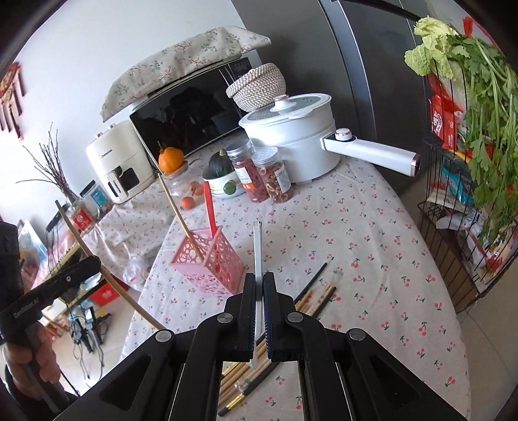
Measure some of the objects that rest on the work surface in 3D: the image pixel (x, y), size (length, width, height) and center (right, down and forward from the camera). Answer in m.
pink plastic basket: [221, 272]; [0.082, 0.079, 0.098]; [-0.081, 0.090, 0.316] m

